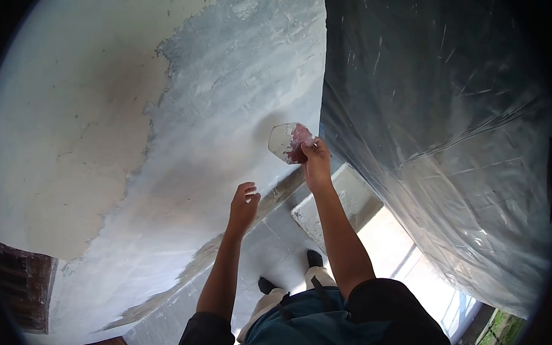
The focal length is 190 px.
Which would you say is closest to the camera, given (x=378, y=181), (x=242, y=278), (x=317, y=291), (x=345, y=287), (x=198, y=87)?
(x=198, y=87)

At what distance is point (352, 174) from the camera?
833mm

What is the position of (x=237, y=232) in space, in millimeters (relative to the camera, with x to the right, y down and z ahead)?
(-81, 128, 384)

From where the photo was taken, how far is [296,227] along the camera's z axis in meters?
1.252

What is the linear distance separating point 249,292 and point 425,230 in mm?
1230

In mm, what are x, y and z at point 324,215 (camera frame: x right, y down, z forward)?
(104, 91, 390)

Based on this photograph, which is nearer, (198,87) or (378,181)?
(198,87)

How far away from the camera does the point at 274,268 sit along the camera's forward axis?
1176mm

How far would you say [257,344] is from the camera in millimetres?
273

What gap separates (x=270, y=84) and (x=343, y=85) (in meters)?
0.377

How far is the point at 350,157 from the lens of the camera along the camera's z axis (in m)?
1.090

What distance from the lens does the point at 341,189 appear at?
85.2 centimetres

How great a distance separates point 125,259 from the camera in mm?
415

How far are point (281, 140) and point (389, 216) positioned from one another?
1.280 meters

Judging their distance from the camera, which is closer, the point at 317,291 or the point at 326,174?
the point at 326,174

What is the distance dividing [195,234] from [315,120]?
669 mm

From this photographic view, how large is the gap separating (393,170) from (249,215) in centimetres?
71.8

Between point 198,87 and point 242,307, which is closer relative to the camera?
point 198,87

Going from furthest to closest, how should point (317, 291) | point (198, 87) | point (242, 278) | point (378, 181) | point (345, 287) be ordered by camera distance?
point (242, 278)
point (378, 181)
point (317, 291)
point (345, 287)
point (198, 87)

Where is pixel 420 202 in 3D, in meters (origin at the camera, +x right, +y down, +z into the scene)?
(0.720, 0.142, 0.736)

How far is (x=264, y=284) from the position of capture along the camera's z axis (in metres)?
1.145

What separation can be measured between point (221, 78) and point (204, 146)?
6.40 inches

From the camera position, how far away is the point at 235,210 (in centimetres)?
41.5
